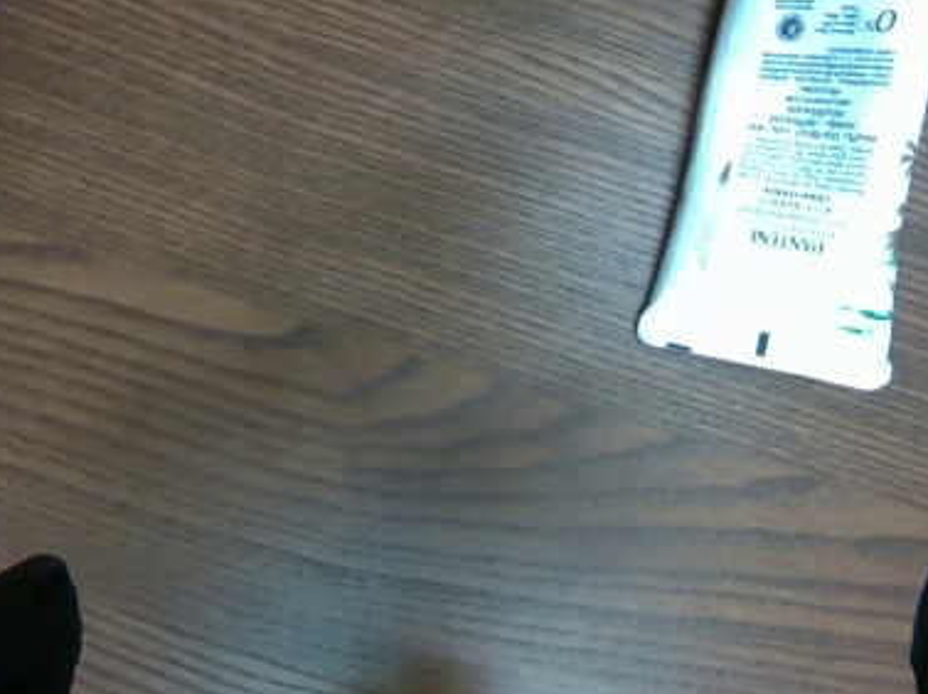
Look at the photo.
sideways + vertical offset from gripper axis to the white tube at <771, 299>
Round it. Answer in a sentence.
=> Go 9 cm to the right and 3 cm down.
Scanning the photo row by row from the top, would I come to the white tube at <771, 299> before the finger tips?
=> Yes.
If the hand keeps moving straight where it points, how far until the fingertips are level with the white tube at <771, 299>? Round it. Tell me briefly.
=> Roughly 15 cm ahead of the tips.
